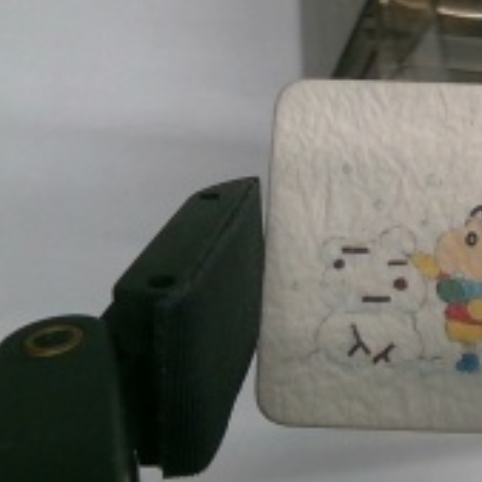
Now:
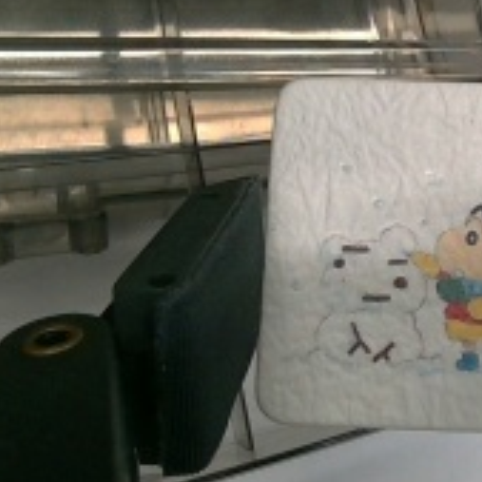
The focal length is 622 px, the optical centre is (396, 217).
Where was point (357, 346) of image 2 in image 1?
moved
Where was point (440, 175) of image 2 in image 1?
moved
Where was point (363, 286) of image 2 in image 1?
moved
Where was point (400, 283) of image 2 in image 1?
moved
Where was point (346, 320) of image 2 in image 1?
moved
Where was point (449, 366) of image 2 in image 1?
moved
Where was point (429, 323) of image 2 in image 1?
moved
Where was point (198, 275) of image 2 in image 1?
on the gripper
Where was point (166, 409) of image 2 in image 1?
on the gripper
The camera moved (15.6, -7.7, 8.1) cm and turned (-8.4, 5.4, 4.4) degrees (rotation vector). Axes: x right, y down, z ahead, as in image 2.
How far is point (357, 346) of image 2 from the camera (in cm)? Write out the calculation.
In image 1: it moved, so can't triangulate
Depth by eye ≈ 8.6 cm
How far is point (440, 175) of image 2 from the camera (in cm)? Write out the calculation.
In image 1: it moved, so can't triangulate
Depth by eye ≈ 9.0 cm
